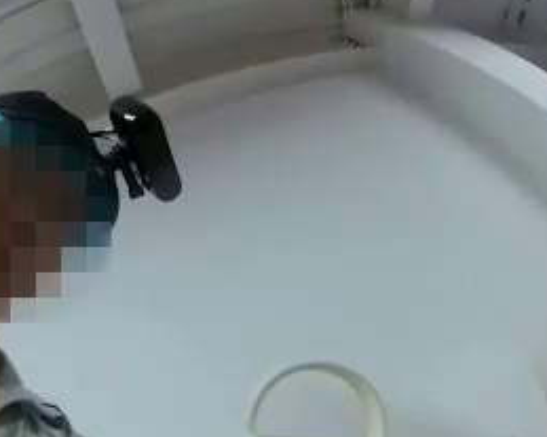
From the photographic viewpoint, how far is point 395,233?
2.901ft

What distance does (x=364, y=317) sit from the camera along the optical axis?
70.4cm

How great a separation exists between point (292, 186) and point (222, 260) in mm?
348

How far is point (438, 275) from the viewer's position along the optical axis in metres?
0.775

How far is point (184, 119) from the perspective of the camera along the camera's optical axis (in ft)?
4.756

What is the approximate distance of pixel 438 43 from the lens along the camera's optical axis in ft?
4.543

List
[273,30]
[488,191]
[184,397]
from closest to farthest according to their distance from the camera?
[184,397]
[488,191]
[273,30]

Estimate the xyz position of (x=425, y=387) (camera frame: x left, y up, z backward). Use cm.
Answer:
(-33.1, -34.6, -57.2)

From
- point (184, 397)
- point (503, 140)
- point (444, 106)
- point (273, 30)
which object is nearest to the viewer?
point (184, 397)

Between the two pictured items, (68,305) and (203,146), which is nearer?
(68,305)

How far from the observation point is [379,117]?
1350mm

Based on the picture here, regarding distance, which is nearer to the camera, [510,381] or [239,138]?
[510,381]

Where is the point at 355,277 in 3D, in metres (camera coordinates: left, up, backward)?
(-0.210, -0.144, -0.786)

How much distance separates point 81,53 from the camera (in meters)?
1.398

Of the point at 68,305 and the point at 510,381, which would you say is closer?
the point at 510,381

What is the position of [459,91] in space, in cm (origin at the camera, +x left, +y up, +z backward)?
(-79.0, 59.1, -130.5)

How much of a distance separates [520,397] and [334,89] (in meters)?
1.453

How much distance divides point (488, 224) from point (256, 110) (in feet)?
3.370

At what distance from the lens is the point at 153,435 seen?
0.543 metres

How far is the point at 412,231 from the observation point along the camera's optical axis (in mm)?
886

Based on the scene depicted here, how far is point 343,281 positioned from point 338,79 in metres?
1.237

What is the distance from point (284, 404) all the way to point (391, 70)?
1.682 m

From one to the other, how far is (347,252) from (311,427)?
464 millimetres
